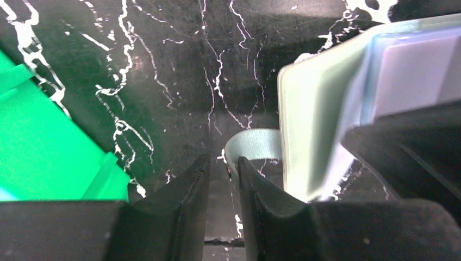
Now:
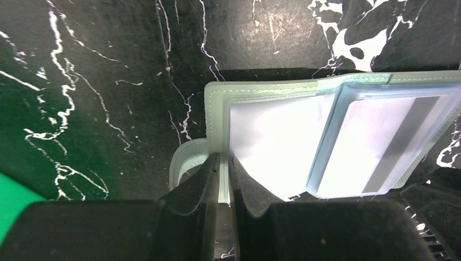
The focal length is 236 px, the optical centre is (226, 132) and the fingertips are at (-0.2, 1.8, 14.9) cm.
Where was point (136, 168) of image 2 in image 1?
[176, 125]
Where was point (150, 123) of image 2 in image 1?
[188, 79]
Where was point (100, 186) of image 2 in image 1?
[147, 143]
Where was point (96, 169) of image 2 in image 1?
[145, 125]
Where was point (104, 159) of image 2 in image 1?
[151, 115]
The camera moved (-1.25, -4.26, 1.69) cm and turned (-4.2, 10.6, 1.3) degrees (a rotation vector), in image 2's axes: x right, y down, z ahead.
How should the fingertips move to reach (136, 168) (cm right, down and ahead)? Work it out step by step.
In image 1: (176, 125)
Lens distortion: small
Without the rotation = (176, 125) rotated by (4.2, -10.6, -1.3) degrees = (127, 108)
Disparity in y = 108 - 168 = -60 px
Pixels from centre = 108 - 132 = -24 px
Depth = (focal length × move down - pixels from centre × move ahead) / disparity = (236 × (-4.26) - (-24) × 1.69) / (-60) = (-1005.36 - (-40.56)) / (-60) = -964.8 / (-60) = 16.1 cm
Right of the camera = (x - centre x) × depth / focal length = (136 - 226) × 16.1 / 236 = -6.1 cm
Down from the camera = (y - centre y) × depth / focal length = (168 - 132) × 16.1 / 236 = 2.5 cm
Offset = (right, down, depth) - fingertips = (-6.1, 2.5, 16.1) - (-0.2, 1.8, 14.9) = (-5.9, 0.7, 1.2) cm
Between the fingers? no
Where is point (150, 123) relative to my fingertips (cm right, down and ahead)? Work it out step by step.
In image 1: (188, 79)
Lens distortion: small
Without the rotation = (188, 79) rotated by (4.2, -10.6, -1.3) degrees = (138, 59)
Disparity in y = 59 - 123 = -64 px
Pixels from centre = 59 - 132 = -73 px
Depth = (focal length × move down - pixels from centre × move ahead) / disparity = (236 × (-4.26) - (-73) × 1.69) / (-64) = (-1005.36 - (-123.37)) / (-64) = -881.99 / (-64) = 13.8 cm
Right of the camera = (x - centre x) × depth / focal length = (150 - 226) × 13.8 / 236 = -4.4 cm
Down from the camera = (y - centre y) × depth / focal length = (123 - 132) × 13.8 / 236 = -0.5 cm
Offset = (right, down, depth) - fingertips = (-4.4, -0.5, 13.8) - (-0.2, 1.8, 14.9) = (-4.2, -2.3, -1.1) cm
Between the fingers? no
